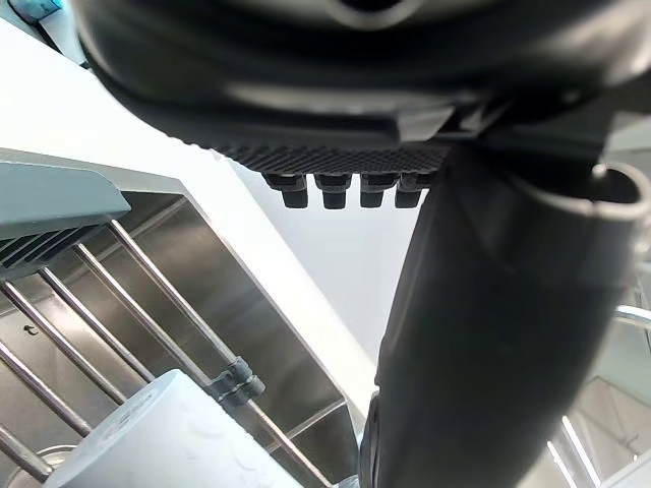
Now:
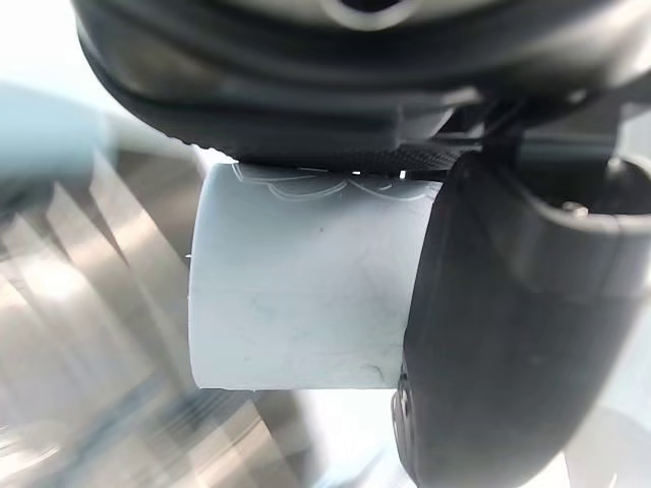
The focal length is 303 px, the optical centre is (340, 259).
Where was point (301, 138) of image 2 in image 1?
on the gripper
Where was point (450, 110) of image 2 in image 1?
on the gripper
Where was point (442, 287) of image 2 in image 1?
moved
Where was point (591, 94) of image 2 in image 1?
on the gripper
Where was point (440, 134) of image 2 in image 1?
on the gripper
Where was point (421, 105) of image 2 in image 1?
on the gripper
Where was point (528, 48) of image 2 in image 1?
on the gripper
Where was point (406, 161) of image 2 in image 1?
on the gripper
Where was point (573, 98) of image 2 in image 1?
on the gripper
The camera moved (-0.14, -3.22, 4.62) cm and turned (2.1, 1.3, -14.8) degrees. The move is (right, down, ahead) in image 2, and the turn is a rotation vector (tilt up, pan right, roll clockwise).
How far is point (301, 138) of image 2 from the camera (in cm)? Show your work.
Match in image 1: it moves with the camera, so can't triangulate
Depth ≈ 6.0 cm
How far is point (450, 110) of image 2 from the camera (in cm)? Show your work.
Match in image 1: it moves with the camera, so can't triangulate
Depth ≈ 5.0 cm
